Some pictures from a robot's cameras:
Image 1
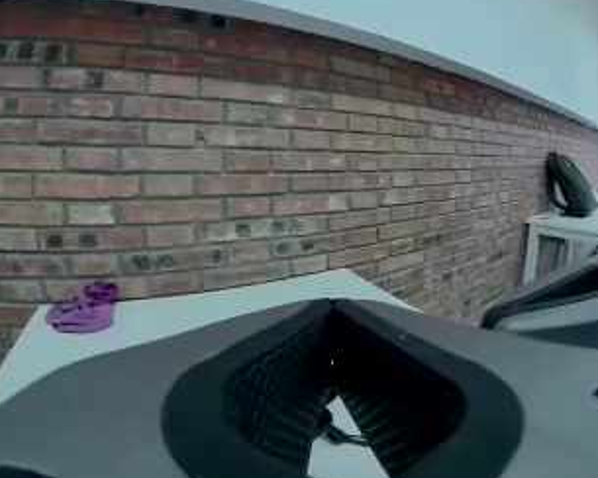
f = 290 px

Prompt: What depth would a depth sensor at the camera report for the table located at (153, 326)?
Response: around 609 mm

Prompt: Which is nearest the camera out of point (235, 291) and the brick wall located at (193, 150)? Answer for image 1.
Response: the brick wall located at (193, 150)

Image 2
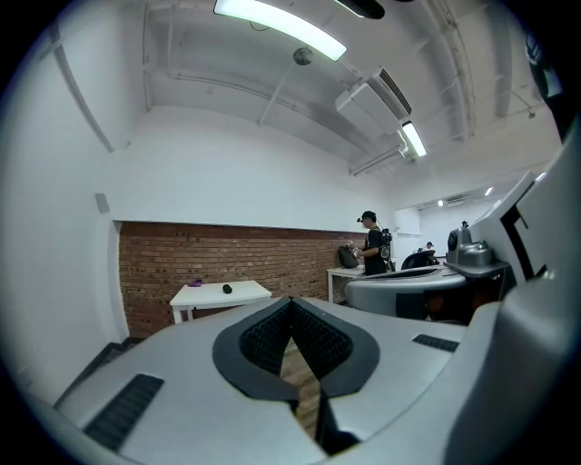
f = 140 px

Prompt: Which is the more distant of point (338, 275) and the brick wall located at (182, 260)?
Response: point (338, 275)

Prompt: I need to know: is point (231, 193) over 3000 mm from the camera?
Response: no

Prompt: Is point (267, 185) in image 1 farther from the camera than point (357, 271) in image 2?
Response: no

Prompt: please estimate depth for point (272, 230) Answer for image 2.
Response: around 1909 mm

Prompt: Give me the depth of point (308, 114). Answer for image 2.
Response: around 1808 mm

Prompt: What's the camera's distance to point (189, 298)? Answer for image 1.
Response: around 727 mm

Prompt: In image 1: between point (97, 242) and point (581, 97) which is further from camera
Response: point (581, 97)

